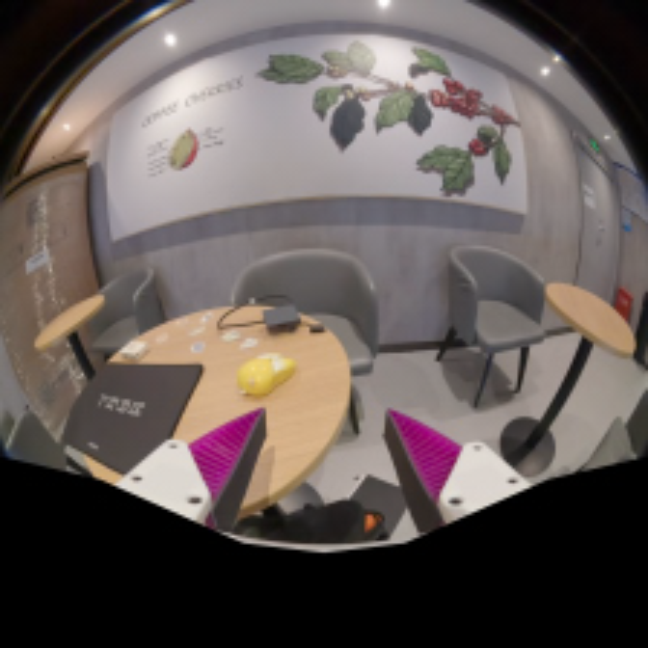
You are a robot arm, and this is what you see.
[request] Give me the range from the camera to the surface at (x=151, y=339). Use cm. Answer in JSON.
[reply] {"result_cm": 51.9}
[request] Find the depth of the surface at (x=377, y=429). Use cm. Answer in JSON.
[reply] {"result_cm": 125.4}
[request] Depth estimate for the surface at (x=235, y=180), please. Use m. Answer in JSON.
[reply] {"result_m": 1.211}
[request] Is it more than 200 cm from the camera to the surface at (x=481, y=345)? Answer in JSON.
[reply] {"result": false}
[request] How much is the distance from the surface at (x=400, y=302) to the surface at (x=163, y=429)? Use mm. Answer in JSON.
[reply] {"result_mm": 1552}
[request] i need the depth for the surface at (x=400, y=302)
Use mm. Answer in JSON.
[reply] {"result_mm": 1619}
